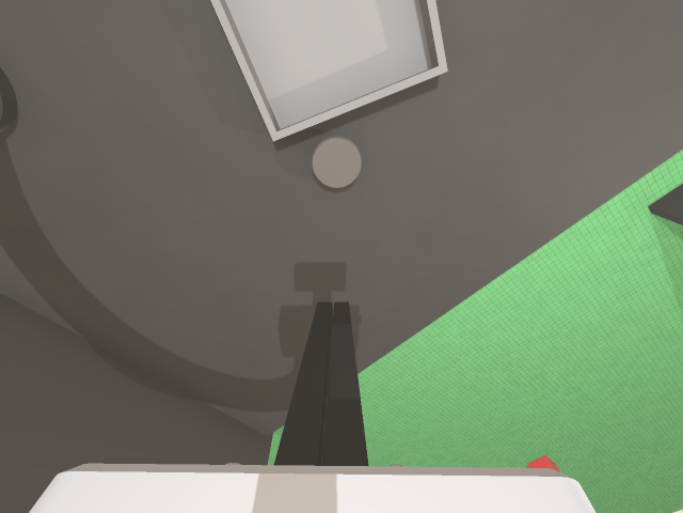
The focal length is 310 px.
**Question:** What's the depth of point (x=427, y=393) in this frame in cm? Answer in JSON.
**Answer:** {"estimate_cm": 193.4}

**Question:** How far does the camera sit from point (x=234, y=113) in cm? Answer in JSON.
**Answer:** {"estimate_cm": 34.5}

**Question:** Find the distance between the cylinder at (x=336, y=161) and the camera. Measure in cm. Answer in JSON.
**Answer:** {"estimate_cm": 34.9}

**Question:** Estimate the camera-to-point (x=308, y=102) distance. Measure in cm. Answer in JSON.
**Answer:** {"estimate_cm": 33.8}

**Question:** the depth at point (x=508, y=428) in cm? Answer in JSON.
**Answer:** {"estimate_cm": 211.3}

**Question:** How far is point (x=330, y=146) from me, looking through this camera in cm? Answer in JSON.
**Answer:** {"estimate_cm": 34.1}

